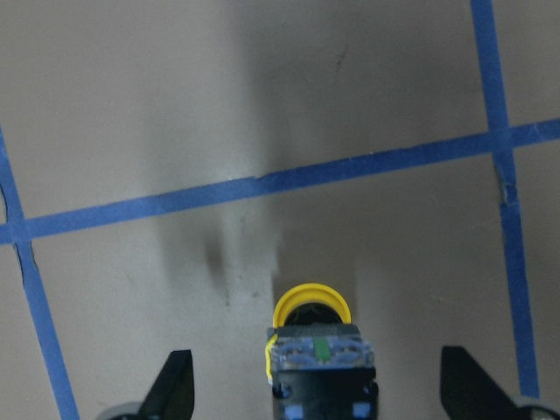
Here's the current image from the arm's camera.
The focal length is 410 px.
### From the camera, how far is the surface at column 33, row 58 (cm)?
19.0 centimeters or so.

### Is the gap between the camera and the surface at column 349, row 366 smaller than 6 centimeters? (yes/no)
No

### What's the depth of the surface at column 18, row 29 in this frame (cm)?
18.8 centimeters or so.

### Tell me the distance between the camera and the surface at column 415, row 111. [cm]
Its depth is about 19.4 centimeters.

### From the camera, how far is the surface at column 427, row 304 (cm)?
20.7 centimeters from the camera.

### Could you estimate how far the surface at column 159, row 158 is from the camera (cm)?
19.6 centimeters.

